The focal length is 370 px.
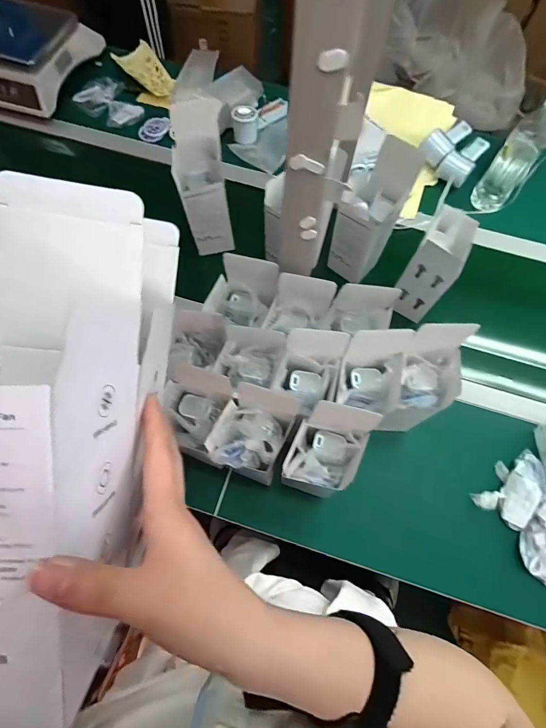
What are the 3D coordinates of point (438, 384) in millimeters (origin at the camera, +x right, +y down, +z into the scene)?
(213, 27, 472)

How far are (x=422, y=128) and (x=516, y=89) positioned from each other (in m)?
0.772

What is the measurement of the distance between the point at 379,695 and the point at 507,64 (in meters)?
1.755

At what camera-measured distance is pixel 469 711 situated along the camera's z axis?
0.230m

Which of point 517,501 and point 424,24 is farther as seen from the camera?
point 424,24

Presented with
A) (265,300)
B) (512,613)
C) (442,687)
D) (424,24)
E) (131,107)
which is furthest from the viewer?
(424,24)

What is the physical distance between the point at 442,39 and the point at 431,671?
1844mm

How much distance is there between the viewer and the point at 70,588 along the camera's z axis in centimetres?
14.3

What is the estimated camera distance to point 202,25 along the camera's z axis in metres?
1.348

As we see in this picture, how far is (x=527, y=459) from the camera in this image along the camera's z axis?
0.584 m

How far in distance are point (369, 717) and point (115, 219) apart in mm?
301

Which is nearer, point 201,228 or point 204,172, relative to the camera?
point 204,172

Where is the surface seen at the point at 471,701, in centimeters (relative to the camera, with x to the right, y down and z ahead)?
(12.6, 21.4, 23.2)

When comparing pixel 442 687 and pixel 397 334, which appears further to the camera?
pixel 397 334

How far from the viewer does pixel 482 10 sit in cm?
123.9

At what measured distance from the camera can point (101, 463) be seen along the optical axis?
17.7 centimetres

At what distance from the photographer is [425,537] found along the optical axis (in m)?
0.672

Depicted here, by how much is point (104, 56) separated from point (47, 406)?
1.137 metres

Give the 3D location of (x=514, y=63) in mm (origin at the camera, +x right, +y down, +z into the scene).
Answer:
(821, -1023, 1246)

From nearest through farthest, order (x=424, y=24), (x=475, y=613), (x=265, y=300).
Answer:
(x=265, y=300) → (x=475, y=613) → (x=424, y=24)

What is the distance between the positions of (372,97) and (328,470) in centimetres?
86.3

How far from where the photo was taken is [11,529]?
0.143 meters

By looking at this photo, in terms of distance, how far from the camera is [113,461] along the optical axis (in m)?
0.190
